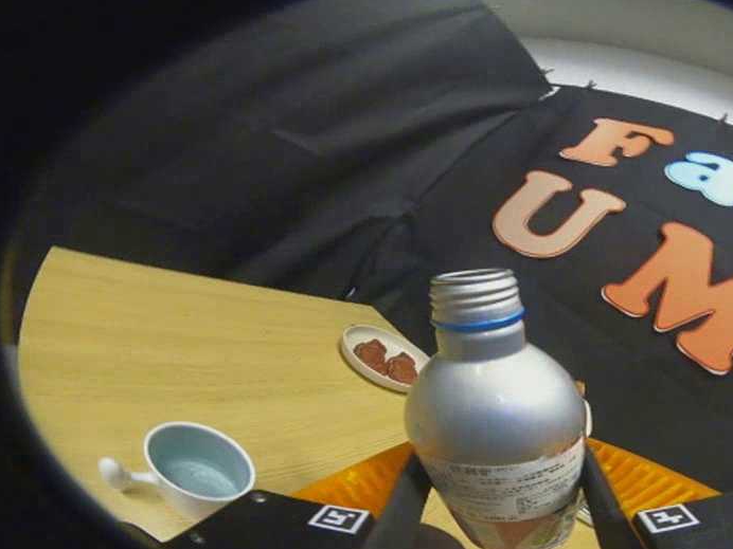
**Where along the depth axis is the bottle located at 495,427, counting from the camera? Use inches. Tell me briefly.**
Looks like 3.2in.

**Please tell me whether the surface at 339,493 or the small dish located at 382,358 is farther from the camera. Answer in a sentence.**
My answer is the small dish located at 382,358.

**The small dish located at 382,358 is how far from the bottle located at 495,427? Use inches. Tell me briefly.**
22.3in or so.

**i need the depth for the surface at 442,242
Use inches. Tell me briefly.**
About 39.7in.

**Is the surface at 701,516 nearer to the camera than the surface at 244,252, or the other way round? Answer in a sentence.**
The nearer one is the surface at 701,516.

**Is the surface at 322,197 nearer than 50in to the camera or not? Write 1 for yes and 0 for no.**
1

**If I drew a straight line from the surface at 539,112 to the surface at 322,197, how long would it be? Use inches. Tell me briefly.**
29.3in or so.

